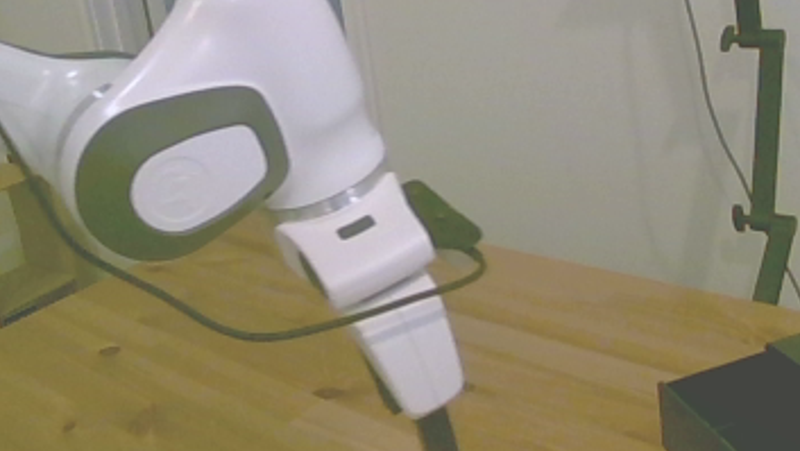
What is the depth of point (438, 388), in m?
0.49
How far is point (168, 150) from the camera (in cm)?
43.7
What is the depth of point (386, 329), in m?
0.48
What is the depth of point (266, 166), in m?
0.46
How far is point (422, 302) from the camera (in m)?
0.48
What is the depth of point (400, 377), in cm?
47.9
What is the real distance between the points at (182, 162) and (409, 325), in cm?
14.9
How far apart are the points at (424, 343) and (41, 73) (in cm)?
27.2
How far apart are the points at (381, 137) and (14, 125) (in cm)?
21.4
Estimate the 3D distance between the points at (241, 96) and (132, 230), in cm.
8.5
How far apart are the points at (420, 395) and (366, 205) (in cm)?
10.8
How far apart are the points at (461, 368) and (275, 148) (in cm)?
15.9
